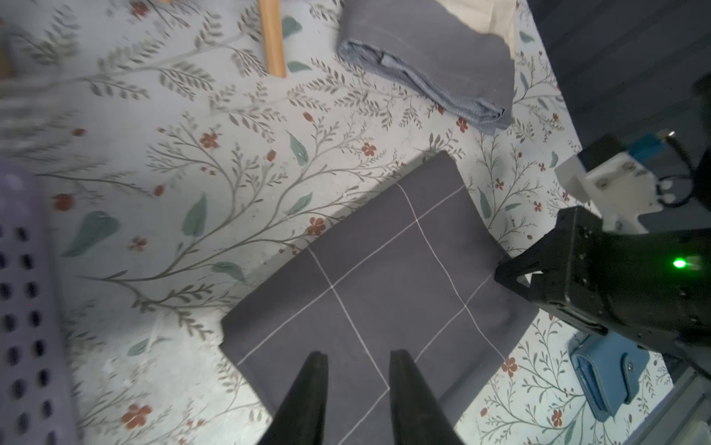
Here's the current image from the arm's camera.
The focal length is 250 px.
pixel column 329, row 179 distance from viewpoint:
0.22 m
depth reading for pixel column 248, row 81:
0.22 m
viewer distance to pixel column 583, row 365:
0.27 m
Euclidean pixel column 186, row 365–pixel column 248, row 81:
0.21 m
3D distance between pixel column 253, row 264 and pixel column 329, row 179:
0.09 m
viewer distance to pixel column 424, row 306:
0.22 m
pixel column 253, row 264 depth estimate:
0.19 m
